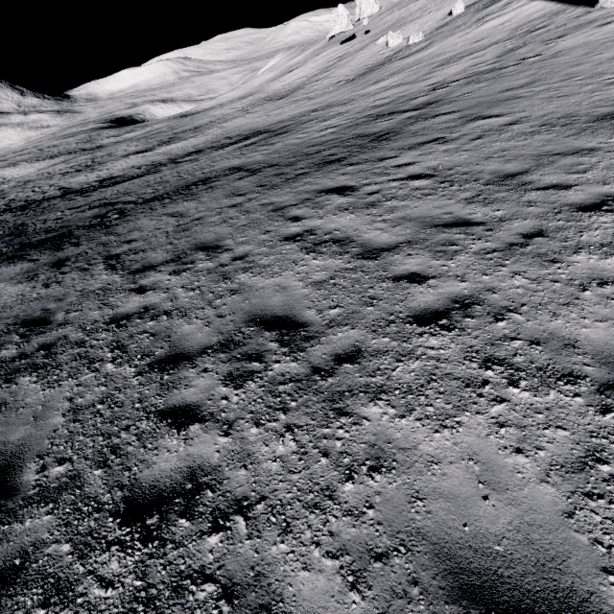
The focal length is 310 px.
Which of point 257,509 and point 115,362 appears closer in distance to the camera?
point 257,509

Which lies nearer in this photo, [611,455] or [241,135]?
[611,455]

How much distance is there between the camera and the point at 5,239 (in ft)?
50.2

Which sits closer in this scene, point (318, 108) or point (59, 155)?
point (318, 108)

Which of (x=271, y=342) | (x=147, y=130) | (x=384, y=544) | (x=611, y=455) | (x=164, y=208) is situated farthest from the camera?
(x=147, y=130)

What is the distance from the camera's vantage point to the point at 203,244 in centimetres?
830

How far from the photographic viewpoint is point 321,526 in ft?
9.00

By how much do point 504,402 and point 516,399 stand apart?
14cm

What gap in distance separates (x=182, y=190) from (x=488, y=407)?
50.1 ft

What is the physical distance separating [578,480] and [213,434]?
142 inches

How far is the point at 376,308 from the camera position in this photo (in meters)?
4.81

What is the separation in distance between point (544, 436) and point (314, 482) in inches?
89.4

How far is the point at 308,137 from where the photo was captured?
16.7 metres

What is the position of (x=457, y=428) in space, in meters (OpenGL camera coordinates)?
(1.55, -1.25, -3.17)

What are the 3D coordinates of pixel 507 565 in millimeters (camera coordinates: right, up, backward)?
(1525, -1962, -2330)

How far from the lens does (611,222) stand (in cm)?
518

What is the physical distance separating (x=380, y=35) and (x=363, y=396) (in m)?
56.5

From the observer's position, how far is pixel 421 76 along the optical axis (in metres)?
20.1

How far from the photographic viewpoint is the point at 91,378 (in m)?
4.92

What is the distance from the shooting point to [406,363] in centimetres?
389

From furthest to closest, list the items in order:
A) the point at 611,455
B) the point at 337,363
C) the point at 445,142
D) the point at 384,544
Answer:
1. the point at 445,142
2. the point at 337,363
3. the point at 611,455
4. the point at 384,544

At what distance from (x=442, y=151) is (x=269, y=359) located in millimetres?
8880

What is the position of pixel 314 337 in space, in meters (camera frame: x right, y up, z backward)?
(0.11, -0.45, -4.60)
